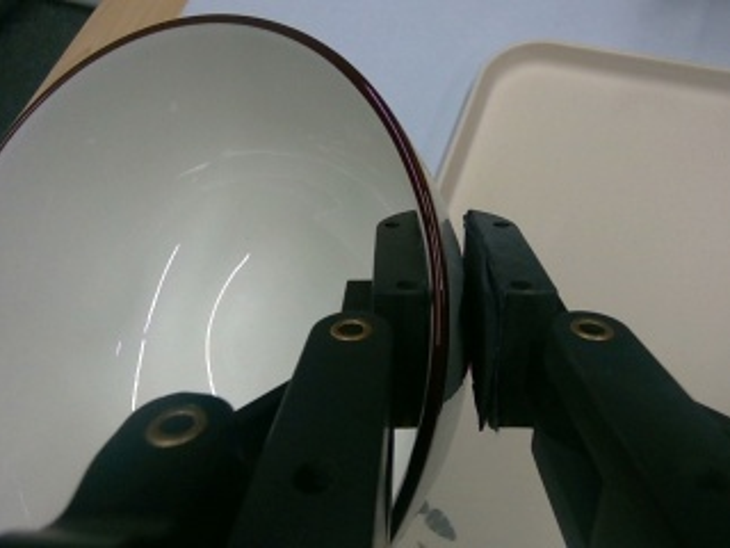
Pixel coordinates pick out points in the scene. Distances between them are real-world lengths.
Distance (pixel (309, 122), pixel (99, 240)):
6 cm
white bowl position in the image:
(153, 284)
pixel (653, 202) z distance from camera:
23 cm
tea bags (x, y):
not in the image
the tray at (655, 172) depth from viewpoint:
24 cm
